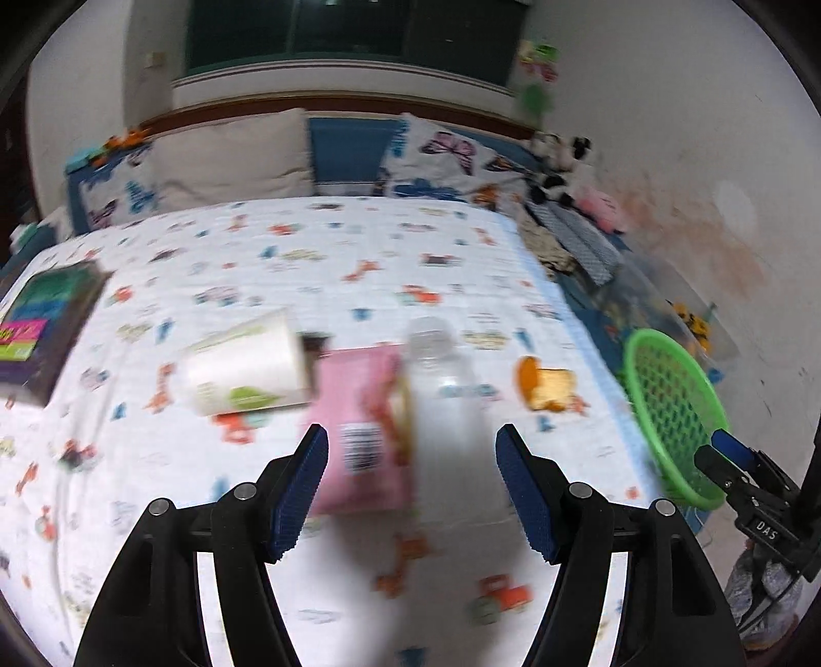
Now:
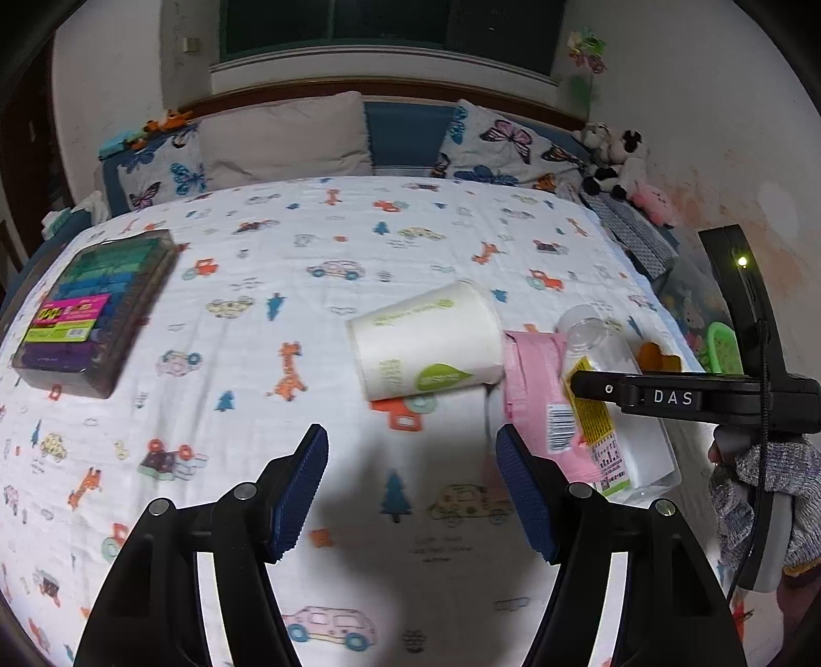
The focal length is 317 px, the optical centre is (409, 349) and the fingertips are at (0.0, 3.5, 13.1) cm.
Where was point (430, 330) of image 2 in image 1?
[240, 356]
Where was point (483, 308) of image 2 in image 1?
[284, 335]
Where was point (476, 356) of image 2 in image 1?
[277, 379]
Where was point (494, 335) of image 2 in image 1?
[290, 360]
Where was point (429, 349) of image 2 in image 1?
[238, 372]
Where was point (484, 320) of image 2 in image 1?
[283, 347]
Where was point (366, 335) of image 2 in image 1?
[191, 360]
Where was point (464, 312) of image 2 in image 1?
[269, 339]
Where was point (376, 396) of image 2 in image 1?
[205, 412]
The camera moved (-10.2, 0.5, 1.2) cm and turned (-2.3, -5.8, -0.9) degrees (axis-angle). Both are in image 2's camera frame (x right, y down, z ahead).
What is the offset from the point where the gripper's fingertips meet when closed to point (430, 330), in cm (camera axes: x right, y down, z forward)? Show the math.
In image 1: (240, 356)
Lens distortion: too large to triangulate
Depth by eye ~ 17.6 cm
Right of the camera = (x - centre x) * depth / focal length = (430 - 409) * 17.6 / 317 = 1.2 cm
Down from the camera = (y - centre y) * depth / focal length = (330 - 349) * 17.6 / 317 = -1.1 cm
Offset = (right, down, depth) - fingertips = (1.2, -1.1, 17.6) - (0.0, 3.5, 13.1) = (1.2, -4.6, 4.5) cm
Between the fingers? no
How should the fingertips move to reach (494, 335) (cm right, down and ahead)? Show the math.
In image 1: (290, 360)
Lens distortion: small
With the camera's turn undone = (290, 360) rotated by (2.3, 5.8, 0.9) degrees = (325, 346)
Parallax in x = 325 - 494 = -169 px
Pixels from centre = 325 - 409 = -84 px
Depth = (focal length * move right - pixels from centre * move ahead) / parallax = (317 * (-10.2) - (-84) * 1.2) / (-169) = (-3233.4 - (-100.8)) / (-169) = -3132.6 / (-169) = 18.5 cm
Right of the camera = (x - centre x) * depth / focal length = (494 - 409) * 18.5 / 317 = 5.0 cm
Down from the camera = (y - centre y) * depth / focal length = (335 - 349) * 18.5 / 317 = -0.8 cm
Offset = (right, down, depth) - fingertips = (5.0, -0.8, 18.5) - (0.0, 3.5, 13.1) = (5.0, -4.3, 5.4) cm
Between the fingers? no
